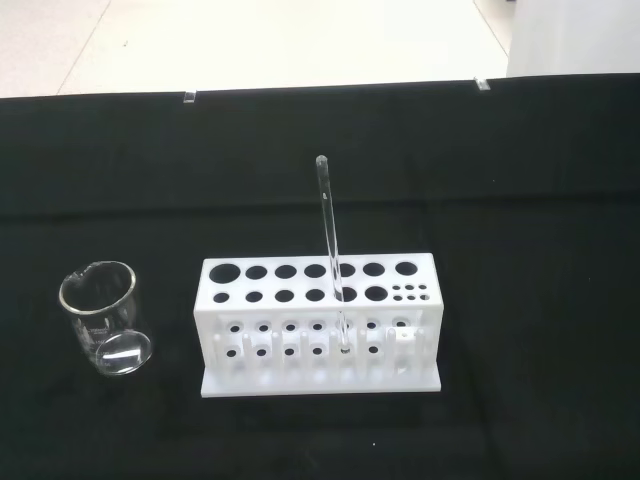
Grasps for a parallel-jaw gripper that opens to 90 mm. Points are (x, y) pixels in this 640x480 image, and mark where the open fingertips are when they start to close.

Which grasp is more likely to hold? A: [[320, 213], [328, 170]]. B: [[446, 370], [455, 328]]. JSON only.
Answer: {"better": "A", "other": "slips"}

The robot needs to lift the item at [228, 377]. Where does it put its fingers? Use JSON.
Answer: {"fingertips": [[315, 179], [315, 203]]}

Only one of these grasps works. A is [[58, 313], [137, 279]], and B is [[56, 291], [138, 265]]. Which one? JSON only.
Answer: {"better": "A", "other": "slips"}

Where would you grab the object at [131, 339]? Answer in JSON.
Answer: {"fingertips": [[56, 324], [151, 290]]}

